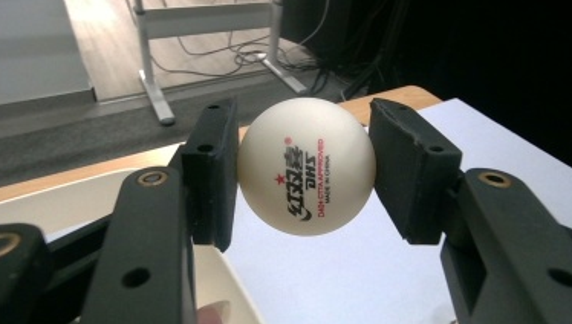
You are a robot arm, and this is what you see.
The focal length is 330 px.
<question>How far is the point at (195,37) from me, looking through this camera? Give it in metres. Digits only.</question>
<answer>2.47</answer>
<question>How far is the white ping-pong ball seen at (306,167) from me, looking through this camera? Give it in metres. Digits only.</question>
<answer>0.10</answer>
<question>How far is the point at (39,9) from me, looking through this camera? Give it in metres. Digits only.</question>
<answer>1.37</answer>
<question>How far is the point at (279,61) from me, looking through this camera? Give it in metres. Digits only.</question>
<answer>2.28</answer>
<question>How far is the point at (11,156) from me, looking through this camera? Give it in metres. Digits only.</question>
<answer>1.34</answer>
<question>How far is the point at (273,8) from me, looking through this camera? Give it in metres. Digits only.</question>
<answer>1.95</answer>
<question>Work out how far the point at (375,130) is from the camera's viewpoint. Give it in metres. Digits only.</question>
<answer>0.11</answer>
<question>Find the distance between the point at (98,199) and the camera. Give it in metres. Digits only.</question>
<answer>0.23</answer>
